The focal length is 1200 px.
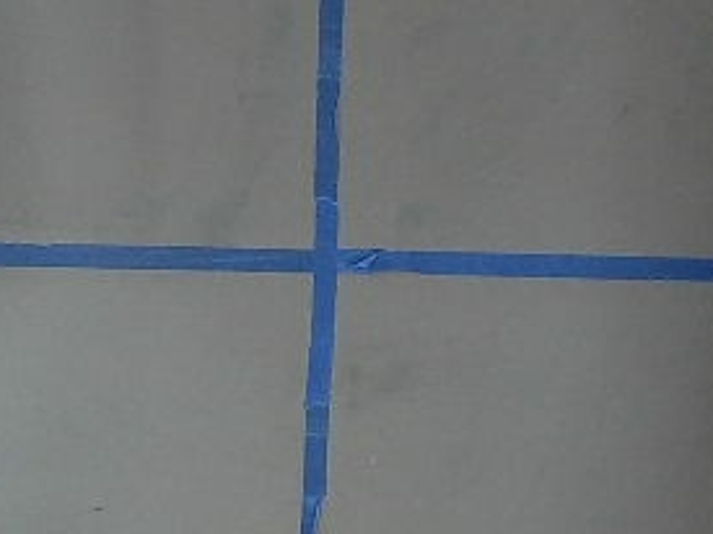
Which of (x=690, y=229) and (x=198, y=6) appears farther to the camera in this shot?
(x=690, y=229)

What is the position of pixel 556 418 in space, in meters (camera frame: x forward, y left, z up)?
(0.532, -0.084, -0.065)

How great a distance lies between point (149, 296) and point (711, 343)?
24.1 centimetres

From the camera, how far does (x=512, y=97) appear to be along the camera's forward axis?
1.706 ft

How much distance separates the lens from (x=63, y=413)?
49.7 cm

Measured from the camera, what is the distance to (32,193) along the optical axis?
490 millimetres

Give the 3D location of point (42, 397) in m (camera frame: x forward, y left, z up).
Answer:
(0.495, 0.132, -0.055)

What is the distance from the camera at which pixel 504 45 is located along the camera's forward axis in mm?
518

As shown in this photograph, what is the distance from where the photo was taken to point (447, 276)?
1.707 feet

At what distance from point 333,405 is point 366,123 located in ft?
0.393

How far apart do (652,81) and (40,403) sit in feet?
0.949

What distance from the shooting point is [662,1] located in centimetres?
52.8

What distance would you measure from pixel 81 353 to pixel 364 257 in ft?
0.413

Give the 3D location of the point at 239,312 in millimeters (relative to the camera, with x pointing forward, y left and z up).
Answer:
(507, 49, -19)

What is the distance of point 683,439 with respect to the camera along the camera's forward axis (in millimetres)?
541

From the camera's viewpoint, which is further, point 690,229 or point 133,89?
point 690,229

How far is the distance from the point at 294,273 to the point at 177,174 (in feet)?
0.210

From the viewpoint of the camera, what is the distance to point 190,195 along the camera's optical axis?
50.1 cm

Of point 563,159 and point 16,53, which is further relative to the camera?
point 563,159

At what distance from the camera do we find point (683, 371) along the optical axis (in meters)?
0.539

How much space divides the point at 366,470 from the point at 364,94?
0.159 metres
